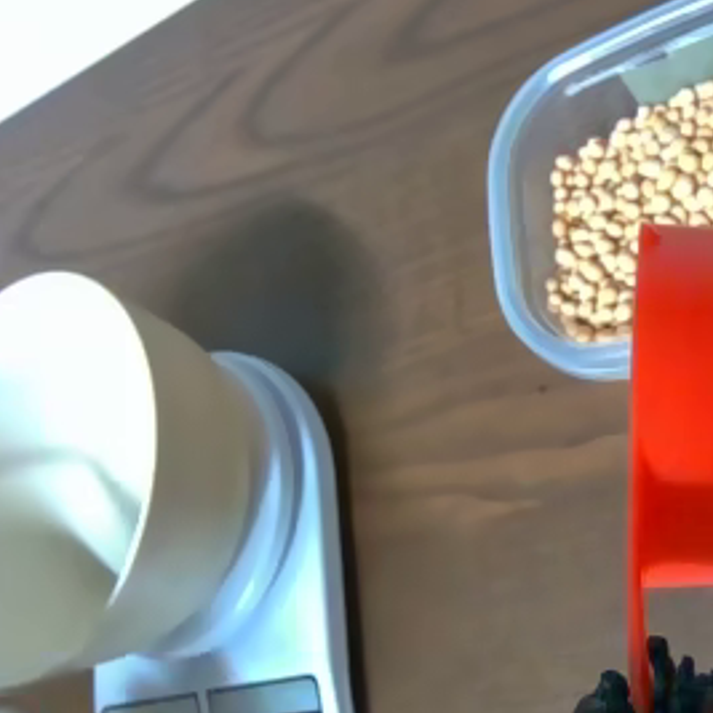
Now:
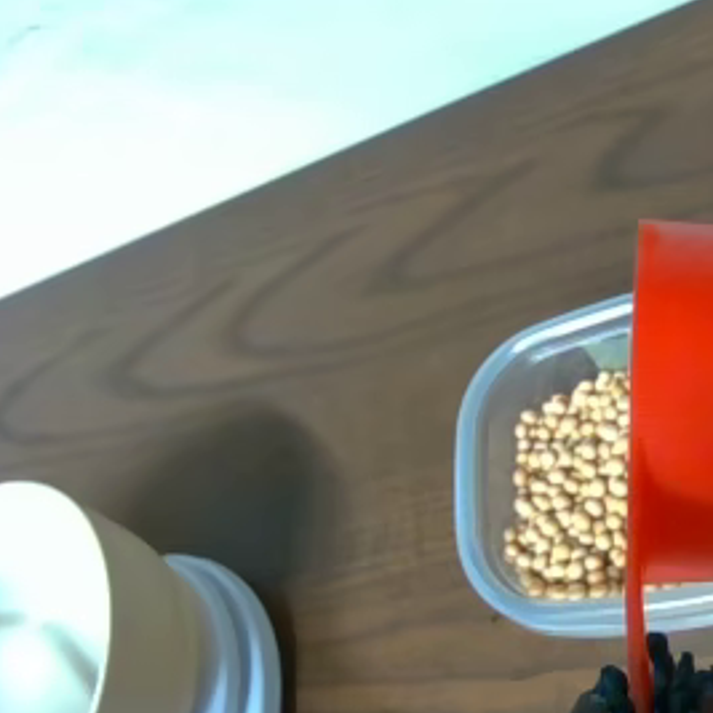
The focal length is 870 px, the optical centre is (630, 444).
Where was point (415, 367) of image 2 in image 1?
[440, 138]
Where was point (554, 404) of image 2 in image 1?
[591, 148]
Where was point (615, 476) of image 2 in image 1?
[661, 213]
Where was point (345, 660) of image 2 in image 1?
[396, 443]
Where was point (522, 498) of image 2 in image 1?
[562, 248]
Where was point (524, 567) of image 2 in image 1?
[569, 315]
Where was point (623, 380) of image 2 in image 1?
[664, 113]
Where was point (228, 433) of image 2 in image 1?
[255, 229]
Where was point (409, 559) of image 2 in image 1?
[452, 338]
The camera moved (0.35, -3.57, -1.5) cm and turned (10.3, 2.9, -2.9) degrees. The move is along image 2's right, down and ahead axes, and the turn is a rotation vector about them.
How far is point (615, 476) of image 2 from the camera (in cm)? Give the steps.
Match in image 1: (661, 213)
Lens distortion: small
With the camera's turn undone = (661, 213) rotated by (-10.3, -2.9, 2.9) degrees = (624, 375)
Parallax in y = 375 - 476 = -101 px
Pixels from centre = 375 - 444 = -69 px
Depth = (focal length * move down - pixels from centre * move ahead) / parallax = (870 * (-3.57) - (-69) * (-1.5)) / (-101) = (-3105.9 - 103.5) / (-101) = -3209.4 / (-101) = 31.8 cm
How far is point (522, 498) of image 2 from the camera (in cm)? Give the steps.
Match in image 1: (562, 248)
Lens distortion: small
With the camera's turn undone = (562, 248) rotated by (-10.3, -2.9, 2.9) degrees = (525, 403)
Parallax in y = 403 - 498 = -95 px
Pixels from centre = 403 - 444 = -41 px
Depth = (focal length * move down - pixels from centre * move ahead) / parallax = (870 * (-3.57) - (-41) * (-1.5)) / (-95) = (-3105.9 - 61.5) / (-95) = -3167.4 / (-95) = 33.3 cm
